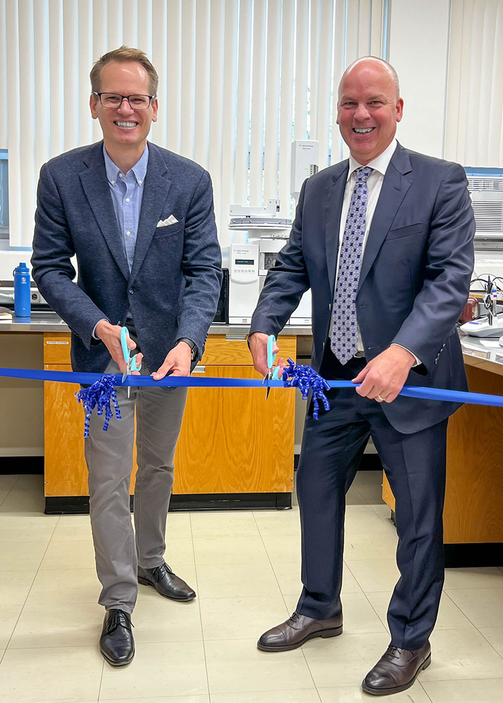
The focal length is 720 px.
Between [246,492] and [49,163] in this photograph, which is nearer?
[49,163]

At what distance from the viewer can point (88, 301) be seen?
82.8 inches

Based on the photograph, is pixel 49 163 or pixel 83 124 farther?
pixel 83 124

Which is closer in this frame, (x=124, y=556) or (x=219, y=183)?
(x=124, y=556)

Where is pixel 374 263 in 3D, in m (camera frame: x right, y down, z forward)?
(0.33, -0.24, 1.93)

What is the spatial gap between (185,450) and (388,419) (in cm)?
163

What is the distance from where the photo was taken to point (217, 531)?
10.6 ft

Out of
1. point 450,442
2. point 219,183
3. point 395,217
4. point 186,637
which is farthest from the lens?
point 219,183

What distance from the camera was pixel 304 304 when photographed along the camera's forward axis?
348cm

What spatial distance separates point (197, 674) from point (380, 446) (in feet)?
2.75

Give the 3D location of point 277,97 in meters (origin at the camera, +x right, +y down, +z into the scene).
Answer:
(0.15, -1.47, 4.17)

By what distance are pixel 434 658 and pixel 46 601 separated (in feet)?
4.33

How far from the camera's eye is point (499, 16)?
423 cm

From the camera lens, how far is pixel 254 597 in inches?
101

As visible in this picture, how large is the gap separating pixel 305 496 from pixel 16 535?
5.18ft

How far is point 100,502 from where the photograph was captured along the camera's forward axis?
7.09 feet

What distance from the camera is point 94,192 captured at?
2.15 m

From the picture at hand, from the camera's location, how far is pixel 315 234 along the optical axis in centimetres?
209

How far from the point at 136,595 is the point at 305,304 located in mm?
1687

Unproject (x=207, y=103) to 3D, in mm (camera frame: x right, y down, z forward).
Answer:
(-255, -1429, 4133)

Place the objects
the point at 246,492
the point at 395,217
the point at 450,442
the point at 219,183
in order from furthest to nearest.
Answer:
1. the point at 219,183
2. the point at 246,492
3. the point at 450,442
4. the point at 395,217

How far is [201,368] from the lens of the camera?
11.1ft

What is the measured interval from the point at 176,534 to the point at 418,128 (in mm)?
2673
